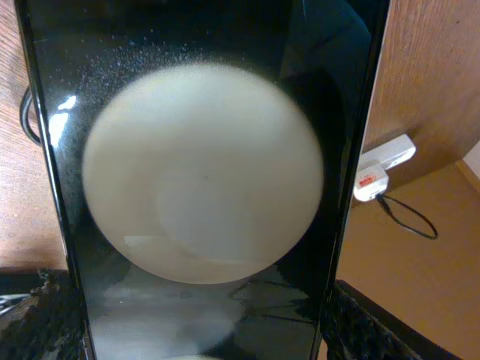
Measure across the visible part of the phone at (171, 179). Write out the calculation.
True span ≈ 7.1 cm
Edges: (50, 179), (353, 179)
Span in the image = 353 - 50 = 303 px
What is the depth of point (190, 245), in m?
0.083
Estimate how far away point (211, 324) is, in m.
0.094
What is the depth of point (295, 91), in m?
0.071
